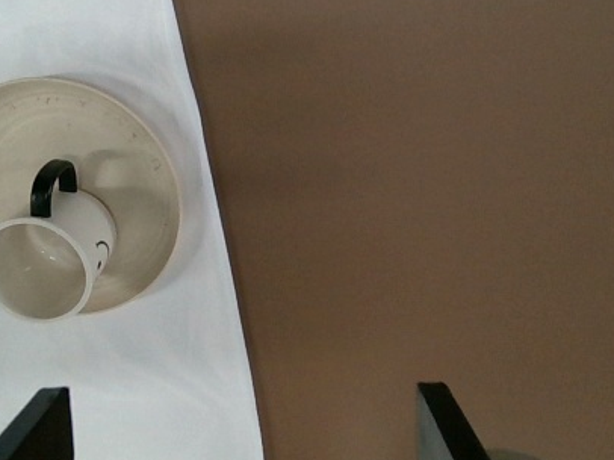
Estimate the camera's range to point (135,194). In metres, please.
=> 0.527 metres
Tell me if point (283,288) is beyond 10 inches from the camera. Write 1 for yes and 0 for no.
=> 1
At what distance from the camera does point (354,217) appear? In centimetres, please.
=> 54.3 centimetres
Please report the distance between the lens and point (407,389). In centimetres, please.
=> 61.8 centimetres
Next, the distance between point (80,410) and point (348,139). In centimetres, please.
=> 40.5 centimetres
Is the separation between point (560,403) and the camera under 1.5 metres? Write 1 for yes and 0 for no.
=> 1
